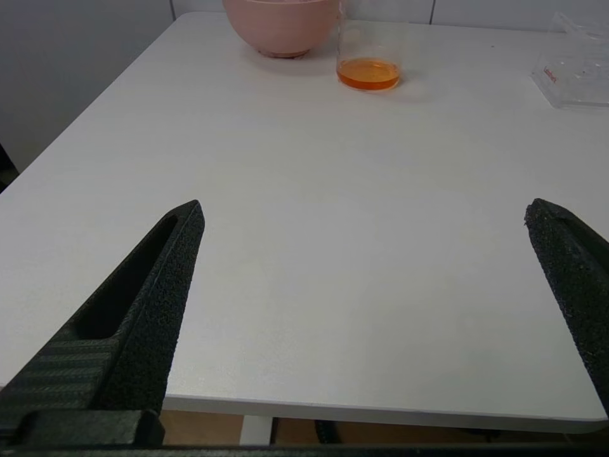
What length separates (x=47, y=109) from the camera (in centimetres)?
81.5

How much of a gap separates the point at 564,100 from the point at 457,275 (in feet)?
0.97

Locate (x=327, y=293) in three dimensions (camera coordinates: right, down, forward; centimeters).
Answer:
(1.5, 4.1, 25.8)

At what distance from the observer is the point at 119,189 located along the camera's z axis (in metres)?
0.34

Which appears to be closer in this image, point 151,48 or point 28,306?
point 28,306

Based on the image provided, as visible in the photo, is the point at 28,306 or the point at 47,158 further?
the point at 47,158

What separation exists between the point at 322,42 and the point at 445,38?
0.557ft

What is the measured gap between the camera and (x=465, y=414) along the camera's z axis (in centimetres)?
20.2

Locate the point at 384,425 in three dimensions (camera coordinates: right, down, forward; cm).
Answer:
(4.3, 10.4, 21.4)

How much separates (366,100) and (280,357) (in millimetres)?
300

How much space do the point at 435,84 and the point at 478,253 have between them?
0.828ft

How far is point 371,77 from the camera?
450 mm

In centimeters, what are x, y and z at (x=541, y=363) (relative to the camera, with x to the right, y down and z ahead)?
(13.3, 7.6, 22.0)

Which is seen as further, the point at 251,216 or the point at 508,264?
the point at 251,216

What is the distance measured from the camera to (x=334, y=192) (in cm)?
32.9

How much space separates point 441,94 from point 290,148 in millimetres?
192

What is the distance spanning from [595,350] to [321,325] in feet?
0.55

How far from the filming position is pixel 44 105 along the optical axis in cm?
80.9

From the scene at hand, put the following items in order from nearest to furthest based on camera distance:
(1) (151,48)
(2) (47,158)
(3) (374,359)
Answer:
(3) (374,359), (2) (47,158), (1) (151,48)

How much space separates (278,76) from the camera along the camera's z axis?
473 mm

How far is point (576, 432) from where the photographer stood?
205mm

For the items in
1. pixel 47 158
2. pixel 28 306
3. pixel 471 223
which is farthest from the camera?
pixel 47 158

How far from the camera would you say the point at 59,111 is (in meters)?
0.81
